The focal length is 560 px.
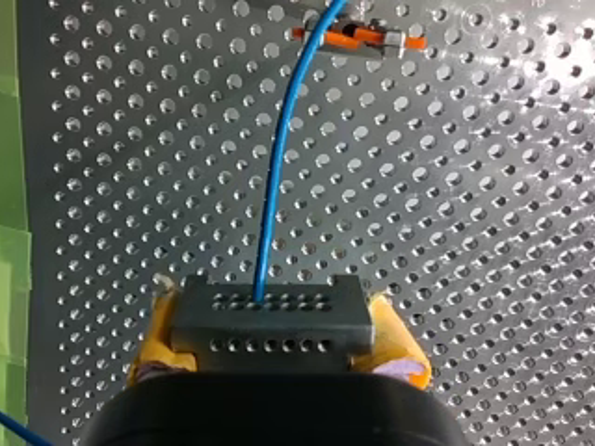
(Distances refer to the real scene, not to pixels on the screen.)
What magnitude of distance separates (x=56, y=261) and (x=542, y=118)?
0.326m

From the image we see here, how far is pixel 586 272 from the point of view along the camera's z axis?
0.369 meters

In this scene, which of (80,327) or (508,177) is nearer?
(508,177)

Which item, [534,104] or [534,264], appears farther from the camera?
[534,264]

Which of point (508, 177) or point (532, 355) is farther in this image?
point (532, 355)

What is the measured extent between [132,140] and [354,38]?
0.214 m

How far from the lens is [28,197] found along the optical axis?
0.370 metres

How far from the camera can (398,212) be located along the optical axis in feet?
1.183

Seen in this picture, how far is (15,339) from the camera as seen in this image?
1.346 ft

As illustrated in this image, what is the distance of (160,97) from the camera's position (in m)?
0.342

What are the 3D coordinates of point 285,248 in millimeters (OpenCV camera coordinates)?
(-8, 17, 373)

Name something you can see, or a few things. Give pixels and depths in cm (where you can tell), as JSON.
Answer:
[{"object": "blue cable", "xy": [276, 186]}, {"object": "grey connector", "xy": [272, 322]}, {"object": "orange clip", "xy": [354, 36], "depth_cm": 17.8}]

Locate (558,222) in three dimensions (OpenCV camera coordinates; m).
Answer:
(0.161, 0.000, 0.358)

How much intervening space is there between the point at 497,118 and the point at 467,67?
35 millimetres

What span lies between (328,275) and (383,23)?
161 millimetres

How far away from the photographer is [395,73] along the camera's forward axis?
1.086 ft

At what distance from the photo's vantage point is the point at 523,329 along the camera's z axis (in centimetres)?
38.6

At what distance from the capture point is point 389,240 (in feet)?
1.207
